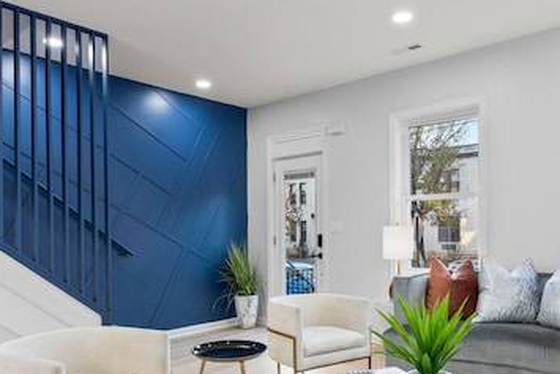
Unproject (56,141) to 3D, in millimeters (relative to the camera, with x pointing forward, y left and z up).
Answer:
(4529, 1897, 373)

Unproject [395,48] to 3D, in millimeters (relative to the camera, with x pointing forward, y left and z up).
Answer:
(4268, -974, 1152)

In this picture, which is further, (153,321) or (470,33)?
(153,321)

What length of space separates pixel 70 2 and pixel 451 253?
355cm

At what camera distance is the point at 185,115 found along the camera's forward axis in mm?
5656

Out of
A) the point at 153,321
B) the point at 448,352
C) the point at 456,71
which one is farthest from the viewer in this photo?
the point at 153,321

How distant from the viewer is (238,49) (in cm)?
438

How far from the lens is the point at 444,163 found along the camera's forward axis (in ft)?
14.9

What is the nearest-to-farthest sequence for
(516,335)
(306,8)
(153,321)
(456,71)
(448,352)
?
(448,352)
(516,335)
(306,8)
(456,71)
(153,321)

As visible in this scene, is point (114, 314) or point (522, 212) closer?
point (522, 212)

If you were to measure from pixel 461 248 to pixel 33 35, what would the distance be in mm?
3715

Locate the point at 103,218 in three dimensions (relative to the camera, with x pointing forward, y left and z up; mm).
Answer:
(4694, 1582, -300)

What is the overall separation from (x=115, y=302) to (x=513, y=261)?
3.61 m

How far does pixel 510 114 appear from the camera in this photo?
158 inches

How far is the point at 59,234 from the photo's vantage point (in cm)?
440

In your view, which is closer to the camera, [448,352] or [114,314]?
[448,352]

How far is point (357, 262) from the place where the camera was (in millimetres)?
5003

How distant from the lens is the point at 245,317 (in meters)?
5.68

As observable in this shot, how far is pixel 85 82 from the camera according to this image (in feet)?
15.7

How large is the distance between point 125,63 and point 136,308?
91.2 inches

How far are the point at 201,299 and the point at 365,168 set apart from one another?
2326mm

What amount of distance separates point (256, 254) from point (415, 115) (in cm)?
256

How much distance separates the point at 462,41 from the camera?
13.4 feet
